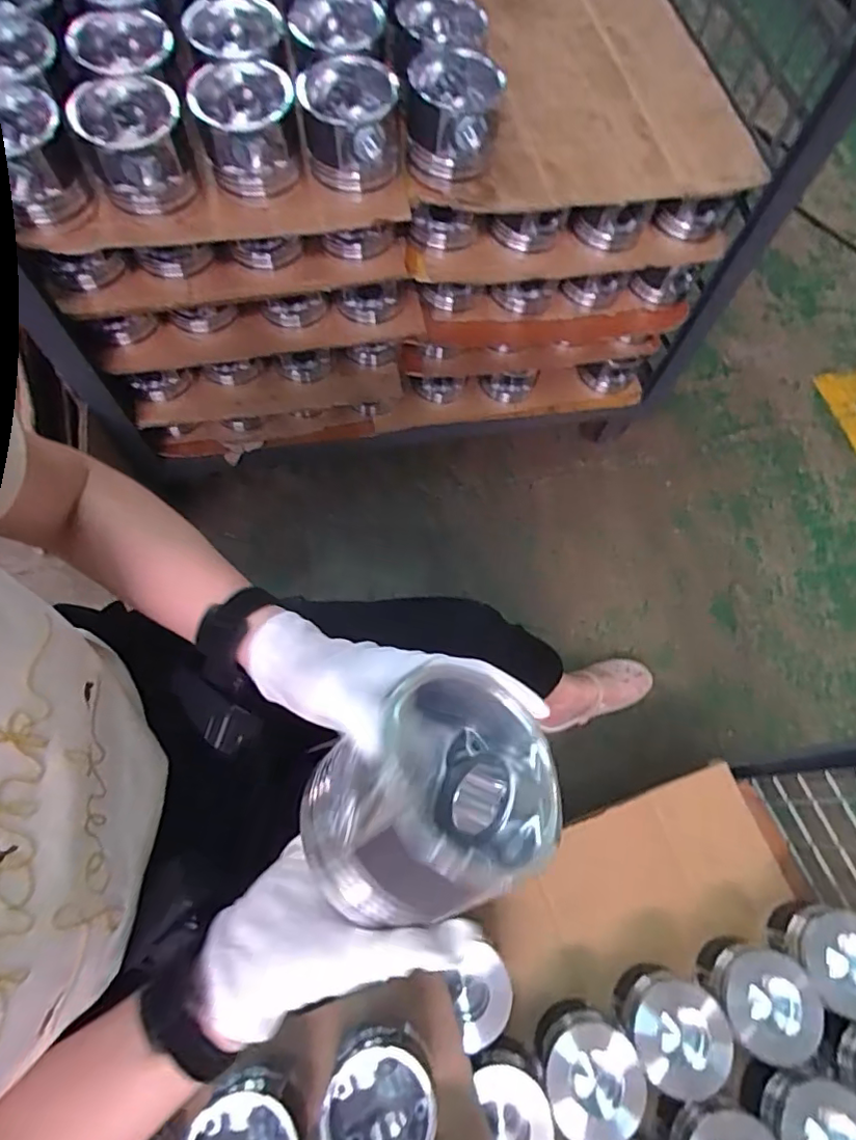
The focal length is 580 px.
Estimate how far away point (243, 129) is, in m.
0.640
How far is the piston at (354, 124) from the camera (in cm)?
69.1
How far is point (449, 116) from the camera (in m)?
0.663
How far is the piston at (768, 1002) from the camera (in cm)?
73.0
